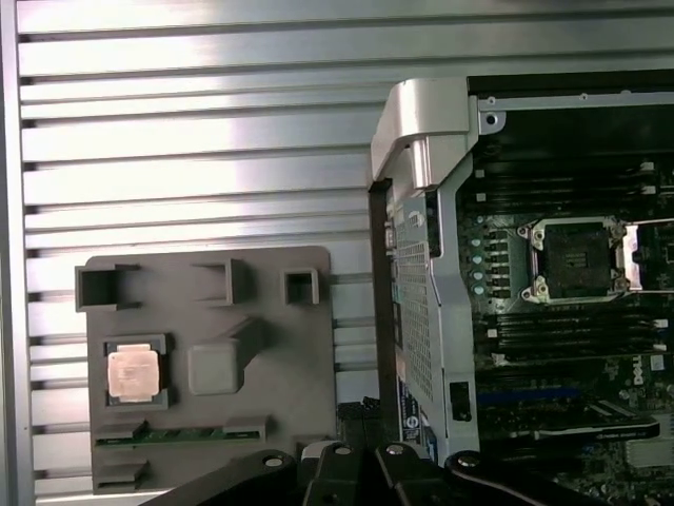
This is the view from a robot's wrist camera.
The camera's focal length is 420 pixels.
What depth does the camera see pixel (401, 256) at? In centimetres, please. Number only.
31.3
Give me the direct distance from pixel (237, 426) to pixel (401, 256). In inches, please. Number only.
7.8
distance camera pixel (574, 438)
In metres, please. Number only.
0.293
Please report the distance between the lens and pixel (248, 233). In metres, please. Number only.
0.383
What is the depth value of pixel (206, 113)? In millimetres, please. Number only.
385
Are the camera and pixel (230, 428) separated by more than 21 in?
no
